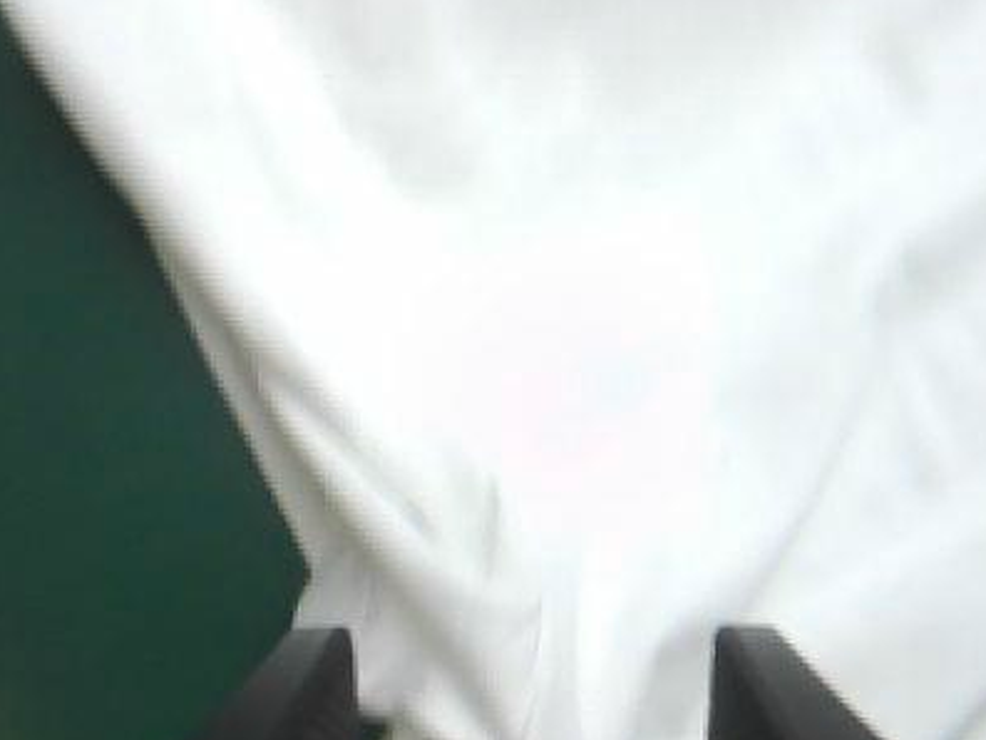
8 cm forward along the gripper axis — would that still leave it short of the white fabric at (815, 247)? yes
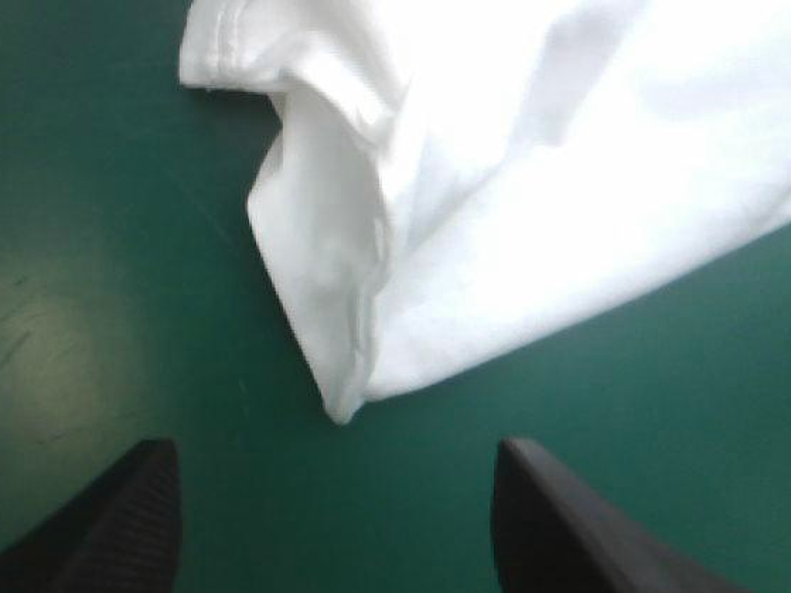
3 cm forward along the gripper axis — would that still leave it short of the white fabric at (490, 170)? yes
